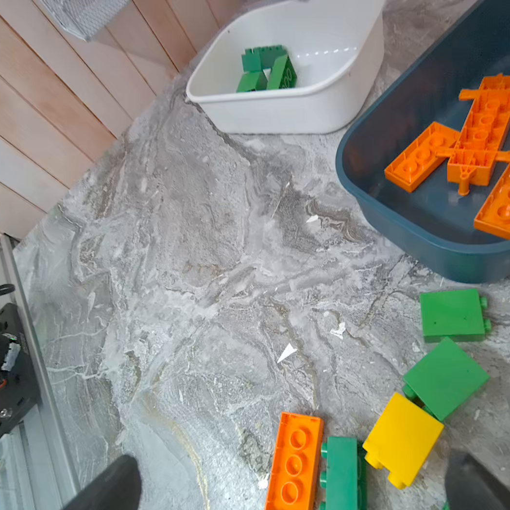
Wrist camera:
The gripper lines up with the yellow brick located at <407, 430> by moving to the right.
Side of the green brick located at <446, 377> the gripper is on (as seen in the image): left
